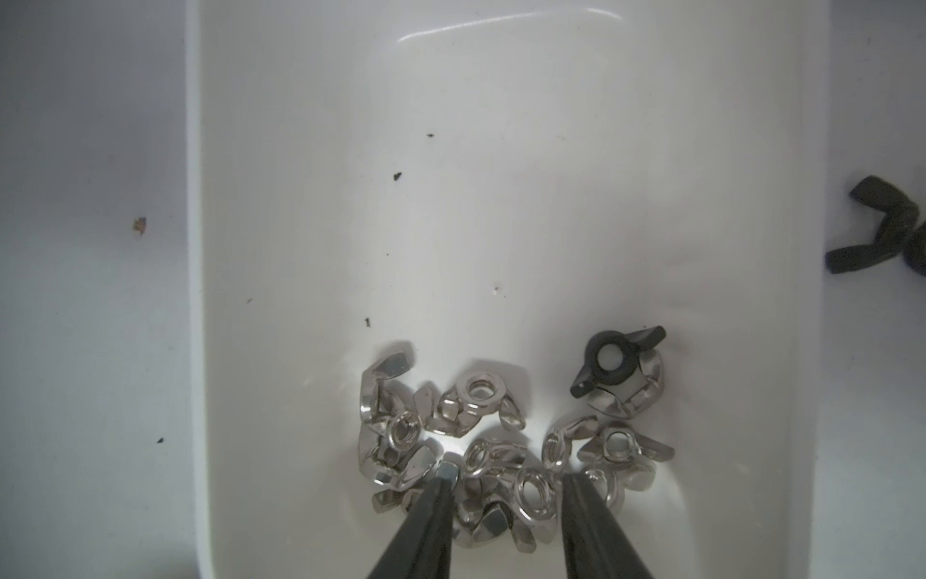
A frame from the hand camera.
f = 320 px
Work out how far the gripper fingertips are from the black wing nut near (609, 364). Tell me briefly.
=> The gap is 68 mm.
